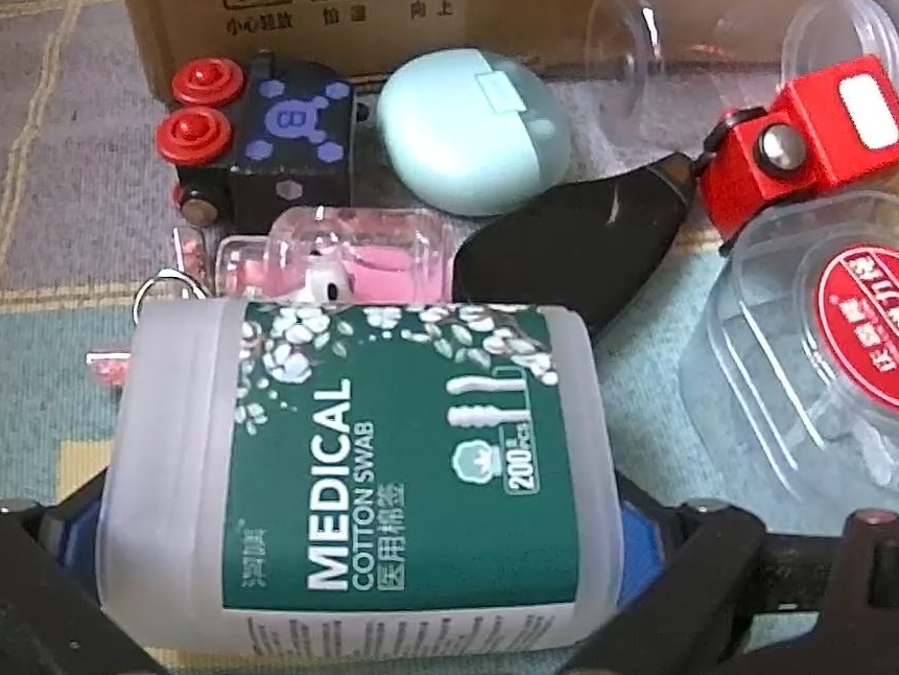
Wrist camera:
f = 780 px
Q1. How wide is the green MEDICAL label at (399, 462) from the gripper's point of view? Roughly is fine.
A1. 5 cm

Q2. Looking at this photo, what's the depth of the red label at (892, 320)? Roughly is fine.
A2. 13 cm

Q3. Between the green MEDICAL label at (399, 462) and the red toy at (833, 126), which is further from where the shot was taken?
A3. The red toy

